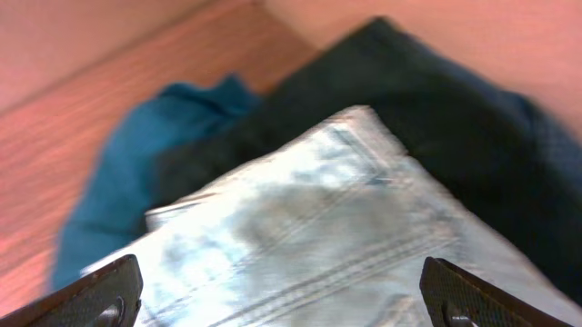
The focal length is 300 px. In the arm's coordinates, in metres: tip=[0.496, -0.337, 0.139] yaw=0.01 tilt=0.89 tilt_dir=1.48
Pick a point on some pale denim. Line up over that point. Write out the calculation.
Pale denim: pixel (294, 248)
Where the gripper would land: (272, 283)
Offset right in the image: about 0.010 m
Offset up in the image: about 0.017 m
Image right, in the arm's axes = (cos(yaw), sin(yaw)) = (cos(0.01), sin(0.01)) = (1.000, 0.010)
Image up, in the arm's axes = (-sin(yaw), cos(yaw)) = (-0.010, 1.000)
Move = offset right * image right + offset up * image up = 0.010 * (1.000, 0.010) + 0.017 * (-0.010, 1.000) = (0.010, 0.017) m
New position = tip + move = (0.496, -0.337) + (0.010, 0.017) = (0.506, -0.320) m
Length of the move = sqrt(0.010^2 + 0.017^2) = 0.01972 m
Lined up before the move (within 0.02 m)? 0.01972 < 0.02, so yes
